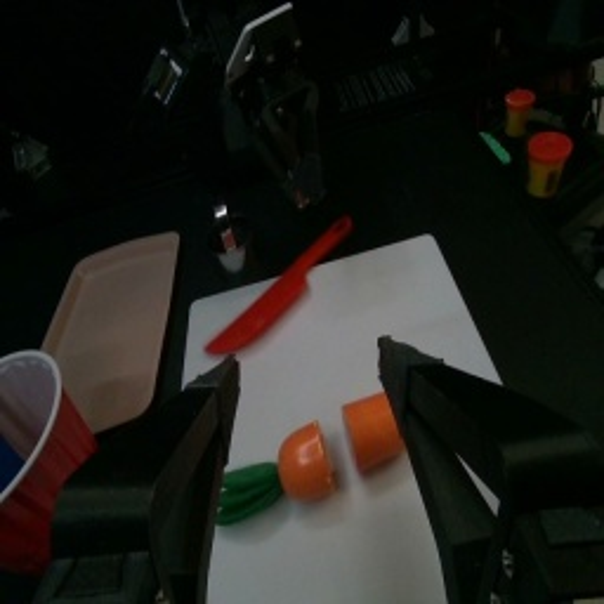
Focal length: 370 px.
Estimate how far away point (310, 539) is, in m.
0.254
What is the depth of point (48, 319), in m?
0.439
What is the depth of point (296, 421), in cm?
30.5
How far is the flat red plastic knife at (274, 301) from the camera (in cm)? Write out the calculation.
True size ≈ 18.4 cm
Edges: (218, 356), (351, 228)
Apparent size = √((351 - 218)² + (356 - 228)²) = 185 px
Distance = focal length × true size / apparent size = 370 × 18.4 / 185 = 36.8 cm
